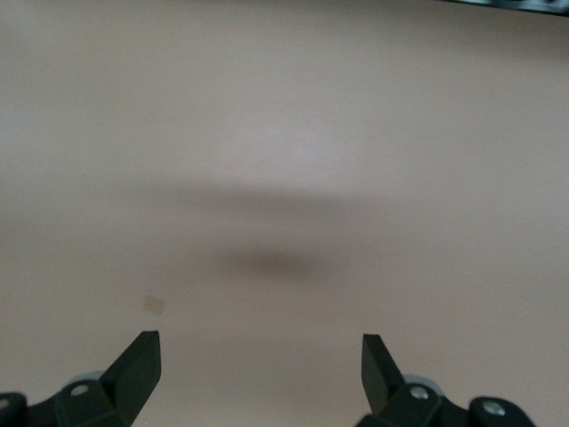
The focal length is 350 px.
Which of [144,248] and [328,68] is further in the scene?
[144,248]

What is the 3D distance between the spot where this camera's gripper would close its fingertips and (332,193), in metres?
0.340

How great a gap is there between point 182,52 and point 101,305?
38.0cm

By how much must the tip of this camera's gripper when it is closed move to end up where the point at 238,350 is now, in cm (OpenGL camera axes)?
(-6.1, -14.4, -34.9)

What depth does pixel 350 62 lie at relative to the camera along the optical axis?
0.462m

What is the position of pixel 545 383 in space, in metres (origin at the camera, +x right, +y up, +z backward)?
(0.393, -0.257, -0.519)

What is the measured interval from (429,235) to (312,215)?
17.1cm

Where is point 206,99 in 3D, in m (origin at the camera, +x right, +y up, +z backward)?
(-0.109, 0.158, -0.469)

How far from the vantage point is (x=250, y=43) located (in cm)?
45.9

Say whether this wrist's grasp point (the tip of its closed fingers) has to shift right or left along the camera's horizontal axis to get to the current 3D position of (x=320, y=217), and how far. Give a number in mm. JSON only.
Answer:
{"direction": "right", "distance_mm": 58}

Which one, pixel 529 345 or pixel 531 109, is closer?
pixel 531 109

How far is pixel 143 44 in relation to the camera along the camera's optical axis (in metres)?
0.460

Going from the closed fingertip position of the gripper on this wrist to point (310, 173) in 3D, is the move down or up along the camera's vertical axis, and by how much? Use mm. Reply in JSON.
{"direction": "up", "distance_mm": 118}

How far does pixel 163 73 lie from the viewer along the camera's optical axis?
46.4cm

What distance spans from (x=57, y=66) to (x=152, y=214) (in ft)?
0.780

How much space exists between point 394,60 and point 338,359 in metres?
0.435

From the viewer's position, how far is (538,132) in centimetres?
47.2

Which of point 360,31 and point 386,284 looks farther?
point 386,284

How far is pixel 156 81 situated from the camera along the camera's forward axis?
465mm

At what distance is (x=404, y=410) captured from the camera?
3.77 inches

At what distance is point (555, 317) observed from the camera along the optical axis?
0.506 metres

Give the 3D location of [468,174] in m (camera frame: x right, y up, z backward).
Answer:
(0.254, 0.056, -0.480)

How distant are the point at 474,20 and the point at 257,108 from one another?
31.3 centimetres

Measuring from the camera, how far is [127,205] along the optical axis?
48.6 centimetres

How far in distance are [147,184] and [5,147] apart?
0.205 metres
